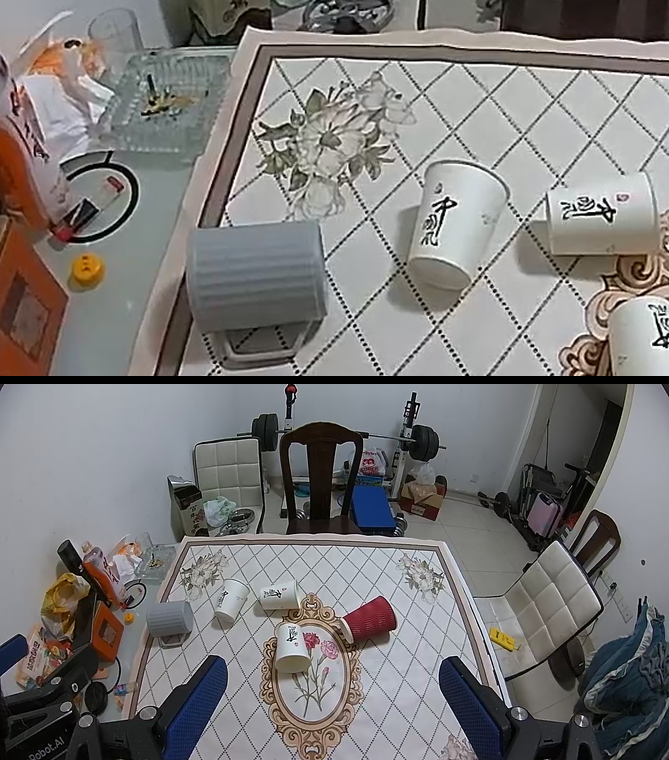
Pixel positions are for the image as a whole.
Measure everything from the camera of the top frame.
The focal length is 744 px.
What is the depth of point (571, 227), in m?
0.59
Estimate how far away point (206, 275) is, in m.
0.54
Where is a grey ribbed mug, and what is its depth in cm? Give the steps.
Position in the image: (255, 285)
Edges: (188, 299), (327, 289)
Apparent size = sqrt((327 - 188)^2 + (299 - 289)^2) = 139 px
True size ≈ 10.6 cm
Distance = focal length * true size / apparent size = 744 * 10.6 / 139 = 56.7 cm
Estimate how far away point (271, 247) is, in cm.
55.4
